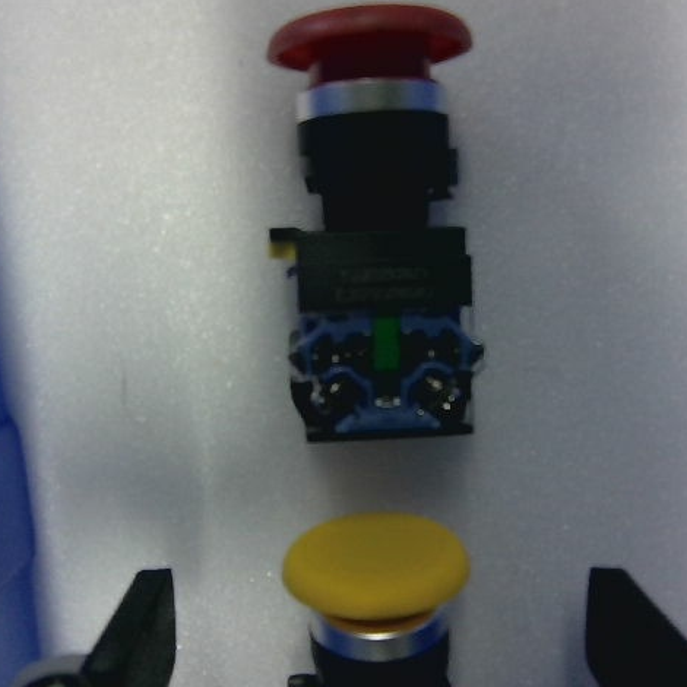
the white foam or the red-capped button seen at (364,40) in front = the red-capped button
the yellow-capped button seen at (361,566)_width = 0.039 m
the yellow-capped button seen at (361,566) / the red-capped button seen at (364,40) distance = 0.100 m
